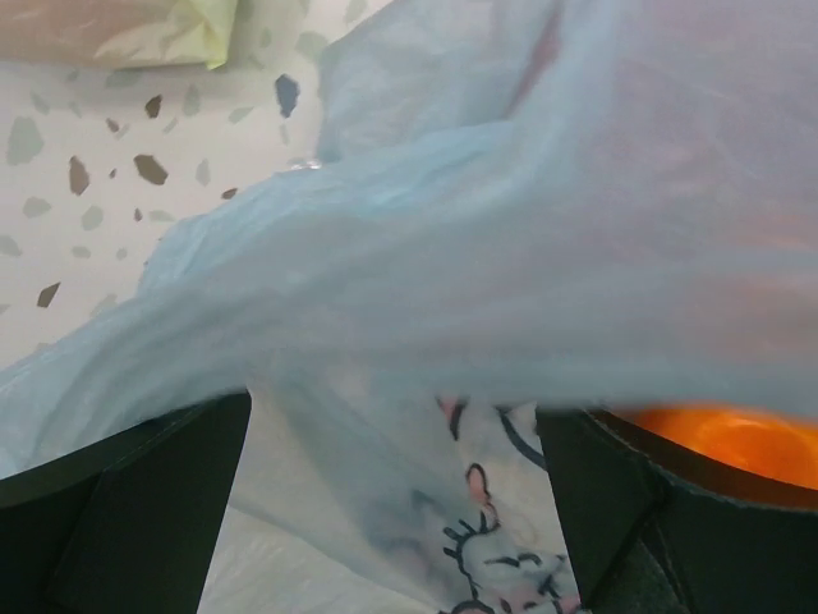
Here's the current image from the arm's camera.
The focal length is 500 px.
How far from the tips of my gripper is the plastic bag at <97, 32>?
7.7 in
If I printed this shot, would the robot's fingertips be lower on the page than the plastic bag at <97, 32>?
yes
